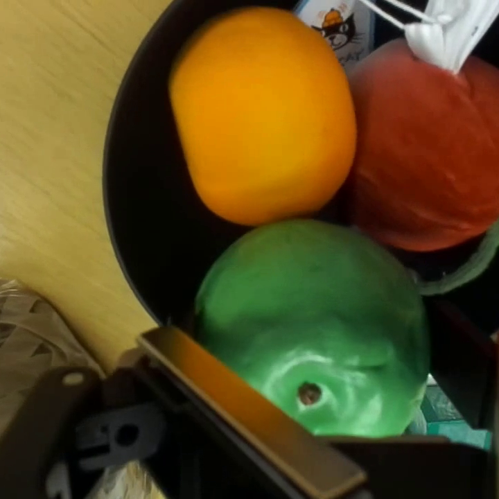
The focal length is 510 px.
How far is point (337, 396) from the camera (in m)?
0.14
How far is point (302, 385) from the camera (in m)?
0.14
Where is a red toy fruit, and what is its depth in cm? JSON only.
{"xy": [454, 145], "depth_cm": 16.1}
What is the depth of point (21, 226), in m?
0.25
